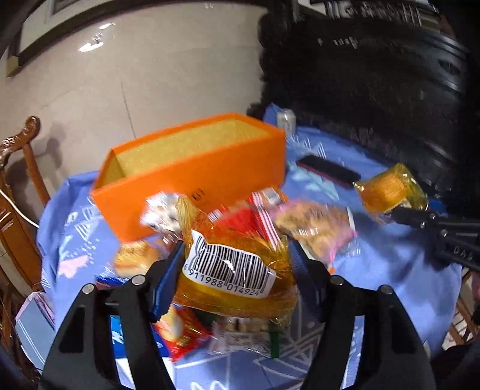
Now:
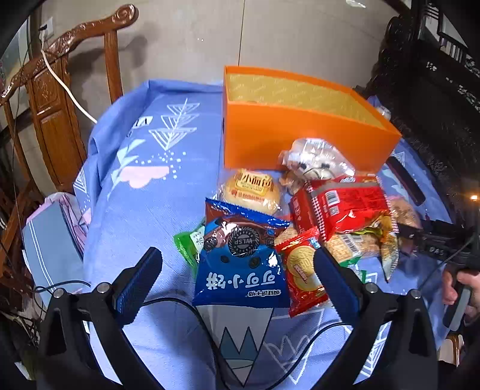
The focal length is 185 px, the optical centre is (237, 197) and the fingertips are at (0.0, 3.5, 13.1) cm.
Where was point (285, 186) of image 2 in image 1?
[165, 244]
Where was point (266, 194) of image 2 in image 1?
[139, 260]
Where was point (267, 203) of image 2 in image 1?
[141, 267]
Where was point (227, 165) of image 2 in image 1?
[123, 241]
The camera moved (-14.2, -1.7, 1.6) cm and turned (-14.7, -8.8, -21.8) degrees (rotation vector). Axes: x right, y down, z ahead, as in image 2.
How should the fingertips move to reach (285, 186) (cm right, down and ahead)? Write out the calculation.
Match in image 1: (165, 244)
Lens distortion: too large to triangulate
Depth ≈ 26.0 cm
Right of the camera ≈ 7.0 cm
Down from the camera ≈ -1.5 cm
From the fingertips = (right, down, depth) − fingertips = (7.0, -1.5, 26.0) − (0.0, 3.5, 13.1) = (7.0, -5.0, 12.9) cm
Between the fingers? no
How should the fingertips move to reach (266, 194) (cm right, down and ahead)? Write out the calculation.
Match in image 1: (139, 260)
Lens distortion: too large to triangulate
Depth ≈ 22.3 cm
Right of the camera = (x − centre x) × depth ÷ focal length = (266 − 237) × 22.3 ÷ 185 = 3.5 cm
Down from the camera = (y − centre y) × depth ÷ focal length = (194 − 197) × 22.3 ÷ 185 = -0.4 cm
From the fingertips = (right, down, depth) − fingertips = (3.5, -0.4, 22.3) − (0.0, 3.5, 13.1) = (3.5, -3.9, 9.2) cm
Between the fingers? no
